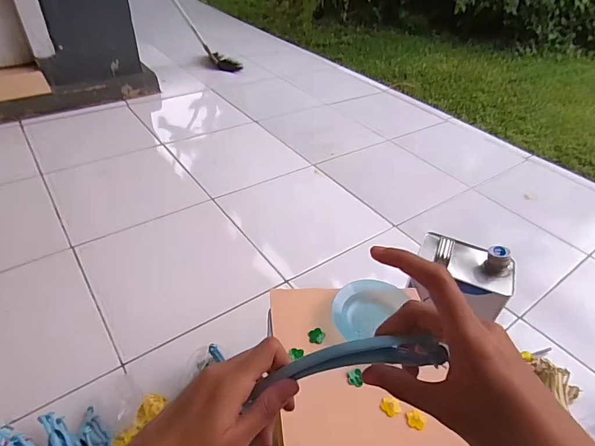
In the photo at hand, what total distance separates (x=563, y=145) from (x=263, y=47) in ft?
5.627

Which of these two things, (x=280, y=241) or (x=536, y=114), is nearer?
(x=280, y=241)

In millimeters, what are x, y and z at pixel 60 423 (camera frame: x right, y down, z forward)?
(-392, 330, 627)

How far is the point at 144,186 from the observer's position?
1574mm

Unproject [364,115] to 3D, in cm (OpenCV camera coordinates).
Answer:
(31.3, -50.1, 177.6)

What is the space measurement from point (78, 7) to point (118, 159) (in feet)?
1.802

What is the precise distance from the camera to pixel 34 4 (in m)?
1.283

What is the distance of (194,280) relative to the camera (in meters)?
0.943

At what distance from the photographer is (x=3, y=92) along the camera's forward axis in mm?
1356

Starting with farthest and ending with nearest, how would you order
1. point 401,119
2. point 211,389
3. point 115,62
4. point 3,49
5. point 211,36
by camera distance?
point 211,36, point 401,119, point 115,62, point 3,49, point 211,389

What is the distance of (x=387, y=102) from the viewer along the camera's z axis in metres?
1.775

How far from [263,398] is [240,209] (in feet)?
3.005

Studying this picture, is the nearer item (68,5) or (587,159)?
(68,5)

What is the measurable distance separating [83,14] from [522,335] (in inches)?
67.91

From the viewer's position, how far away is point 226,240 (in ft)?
3.267

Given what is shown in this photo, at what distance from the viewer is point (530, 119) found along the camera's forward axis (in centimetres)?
222.6

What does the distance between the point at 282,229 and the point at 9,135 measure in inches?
39.23

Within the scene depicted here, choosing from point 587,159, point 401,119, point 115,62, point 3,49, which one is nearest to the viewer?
point 3,49

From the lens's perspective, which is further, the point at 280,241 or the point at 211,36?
the point at 211,36

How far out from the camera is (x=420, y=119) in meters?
1.678

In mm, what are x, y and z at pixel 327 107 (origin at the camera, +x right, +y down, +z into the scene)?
(144, -556, 1833)

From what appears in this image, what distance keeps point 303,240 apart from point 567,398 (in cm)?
69.6

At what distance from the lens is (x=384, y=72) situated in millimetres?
2615
